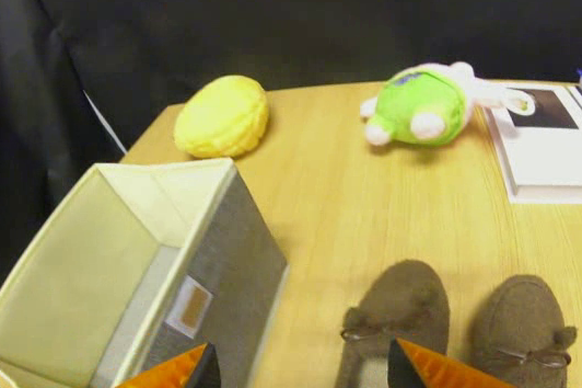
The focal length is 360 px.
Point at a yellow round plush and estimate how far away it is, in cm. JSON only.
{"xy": [221, 116], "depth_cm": 52.5}
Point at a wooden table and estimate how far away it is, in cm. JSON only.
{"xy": [334, 231], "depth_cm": 43.4}
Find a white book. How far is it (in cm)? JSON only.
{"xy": [558, 143], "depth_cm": 38.8}
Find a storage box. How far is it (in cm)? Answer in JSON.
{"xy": [137, 285], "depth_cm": 40.8}
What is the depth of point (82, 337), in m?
0.32
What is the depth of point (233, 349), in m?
0.28
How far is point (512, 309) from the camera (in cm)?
23.8
